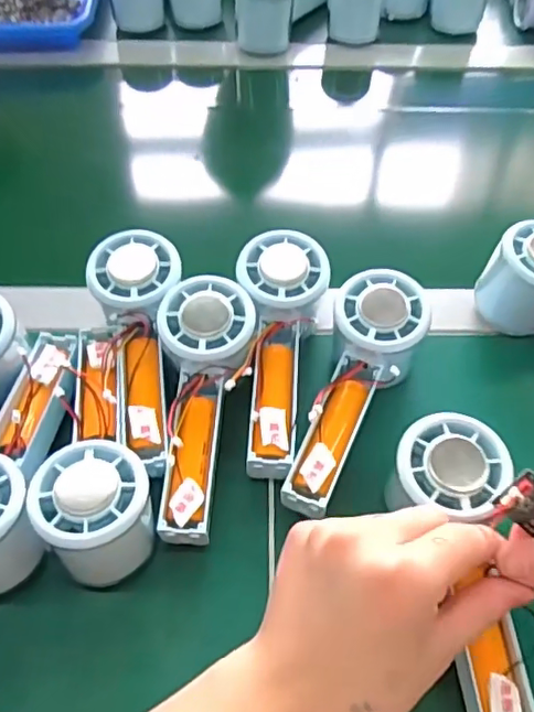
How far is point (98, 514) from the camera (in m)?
0.301
